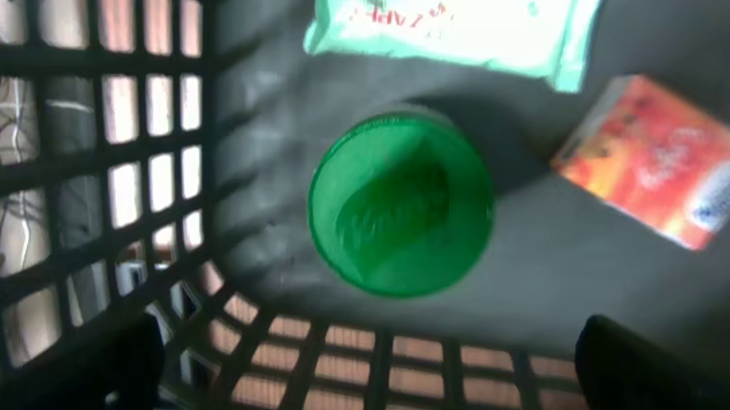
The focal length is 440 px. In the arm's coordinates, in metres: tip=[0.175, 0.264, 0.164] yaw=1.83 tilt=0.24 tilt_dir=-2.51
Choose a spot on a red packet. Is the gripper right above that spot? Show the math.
Red packet: pixel (654, 156)
Going straight down, the gripper lands at: (378, 245)
Error right in the image: about 0.116 m
Error up in the image: about 0.025 m
Image right, in the arm's axes = (cos(yaw), sin(yaw)) = (cos(1.83), sin(1.83)) = (-0.256, 0.967)
Image up, in the arm's axes = (-sin(yaw), cos(yaw)) = (-0.967, -0.256)
Move = error right * image right + error up * image up = 0.116 * (-0.256, 0.967) + 0.025 * (-0.967, -0.256) = (-0.054, 0.106) m
Goal = tip + move = (0.175, 0.264) + (-0.054, 0.106) = (0.121, 0.370) m
Distance to move = sqrt((-0.054)^2 + 0.106^2) = 0.119 m
Lined up (within 0.02 m)? 0.119 >= 0.02, so no
